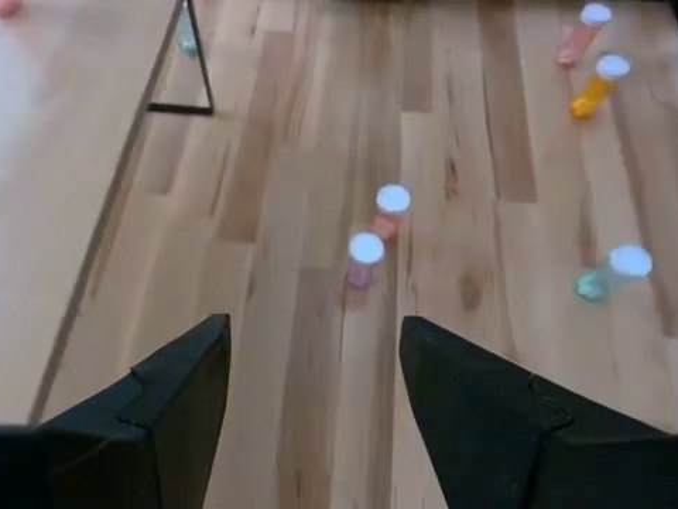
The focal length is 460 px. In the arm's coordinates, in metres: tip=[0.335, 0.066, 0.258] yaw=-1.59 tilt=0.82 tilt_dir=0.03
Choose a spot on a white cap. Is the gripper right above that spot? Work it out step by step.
White cap: at (629, 256)
Spot straight below the gripper: (316, 444)
Offset right in the image ≈ 0.241 m
Offset up in the image ≈ 0.126 m
Image right, in the arm's axes = (cos(yaw), sin(yaw)) = (cos(-1.59), sin(-1.59)) = (-0.019, -1.000)
Image up, in the arm's axes = (-sin(yaw), cos(yaw)) = (1.000, -0.019)
Move = offset right × image right + offset up × image up = 0.241 × (-0.019, -1.000) + 0.126 × (1.000, -0.019) = (0.121, -0.243) m
Goal = tip + move = (0.335, 0.066) + (0.121, -0.243) = (0.456, -0.177) m
Length of the move = √(0.121² + (-0.243)²) = 0.271 m
Lined up (within 0.02 m)? 0.271 ≥ 0.02, so no
